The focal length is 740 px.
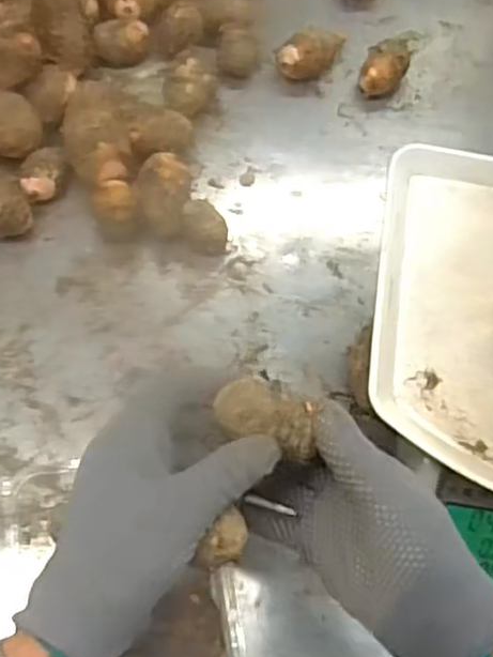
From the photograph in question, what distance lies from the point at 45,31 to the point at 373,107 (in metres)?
0.298

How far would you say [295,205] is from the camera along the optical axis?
0.633 m

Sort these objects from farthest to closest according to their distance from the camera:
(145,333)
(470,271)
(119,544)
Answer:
(145,333), (470,271), (119,544)

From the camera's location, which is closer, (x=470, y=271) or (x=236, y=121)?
(x=470, y=271)

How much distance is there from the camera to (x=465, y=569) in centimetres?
35.0

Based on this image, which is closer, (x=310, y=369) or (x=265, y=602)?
(x=265, y=602)

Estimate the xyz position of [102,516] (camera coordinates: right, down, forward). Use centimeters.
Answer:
(-6.6, 8.6, 33.7)

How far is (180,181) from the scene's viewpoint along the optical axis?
58.3 centimetres

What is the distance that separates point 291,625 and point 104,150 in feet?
1.233

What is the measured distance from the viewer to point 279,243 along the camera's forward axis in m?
0.612

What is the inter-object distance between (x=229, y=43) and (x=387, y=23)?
0.583ft

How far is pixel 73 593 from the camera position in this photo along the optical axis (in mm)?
328

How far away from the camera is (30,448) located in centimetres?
52.7

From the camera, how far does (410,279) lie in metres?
0.475

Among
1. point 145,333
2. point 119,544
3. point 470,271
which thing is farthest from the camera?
point 145,333

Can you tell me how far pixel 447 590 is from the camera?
33.8 cm

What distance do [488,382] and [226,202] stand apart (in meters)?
0.275

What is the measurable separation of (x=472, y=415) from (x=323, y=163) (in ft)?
0.974

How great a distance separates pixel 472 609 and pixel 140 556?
0.499ft

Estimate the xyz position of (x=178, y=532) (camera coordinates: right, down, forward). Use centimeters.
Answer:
(-3.1, 9.2, 33.5)

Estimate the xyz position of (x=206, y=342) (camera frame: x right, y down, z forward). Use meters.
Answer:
(-0.030, 0.011, 0.564)

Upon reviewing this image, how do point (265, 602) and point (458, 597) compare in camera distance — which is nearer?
point (458, 597)

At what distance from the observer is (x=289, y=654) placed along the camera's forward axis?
0.496m
